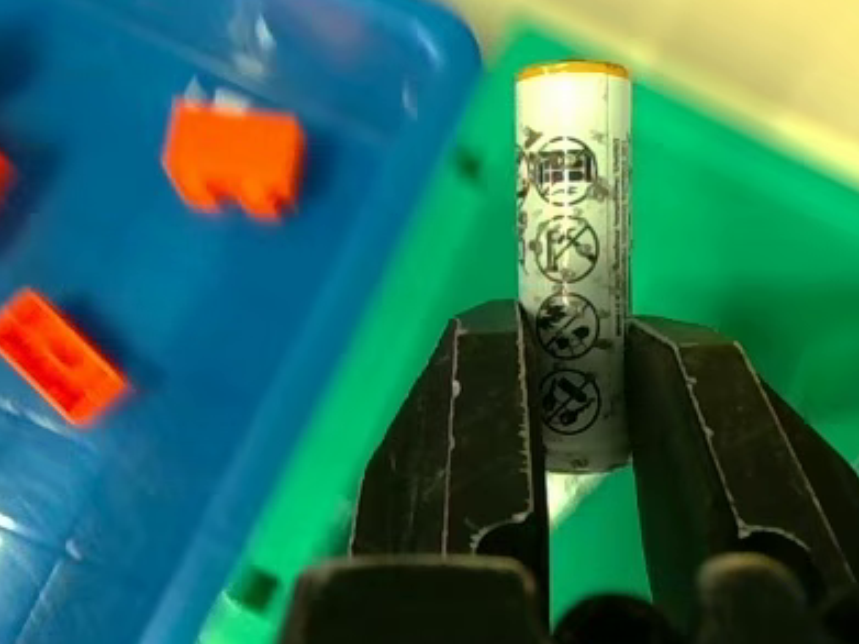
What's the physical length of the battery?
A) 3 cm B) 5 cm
B) 5 cm
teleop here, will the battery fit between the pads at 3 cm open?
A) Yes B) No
A) Yes
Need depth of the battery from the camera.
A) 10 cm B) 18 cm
A) 10 cm
